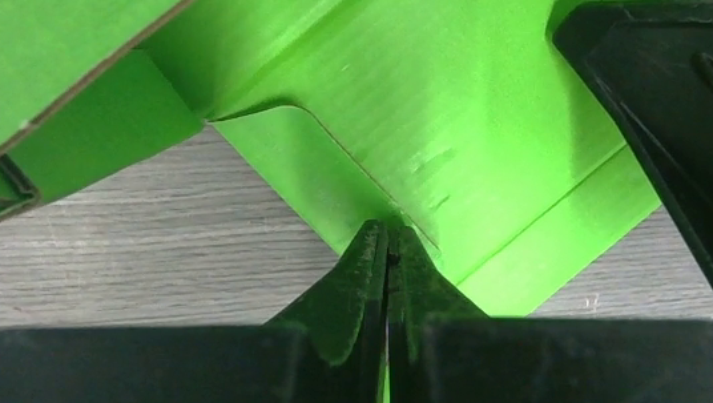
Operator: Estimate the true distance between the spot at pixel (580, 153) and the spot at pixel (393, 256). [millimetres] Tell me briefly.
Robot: The distance from the spot at pixel (580, 153) to the spot at pixel (393, 256) is 70 mm.
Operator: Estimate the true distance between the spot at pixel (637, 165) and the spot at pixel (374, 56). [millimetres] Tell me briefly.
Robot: The distance from the spot at pixel (637, 165) to the spot at pixel (374, 56) is 83 mm.
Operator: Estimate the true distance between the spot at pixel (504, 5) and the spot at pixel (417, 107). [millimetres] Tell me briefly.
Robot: The distance from the spot at pixel (504, 5) to the spot at pixel (417, 107) is 34 mm.
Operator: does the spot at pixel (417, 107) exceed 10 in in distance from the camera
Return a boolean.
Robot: False
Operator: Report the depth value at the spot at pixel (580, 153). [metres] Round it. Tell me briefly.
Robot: The camera sees the spot at pixel (580, 153) at a depth of 0.15 m.
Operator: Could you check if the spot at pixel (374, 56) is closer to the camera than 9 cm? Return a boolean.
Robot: False
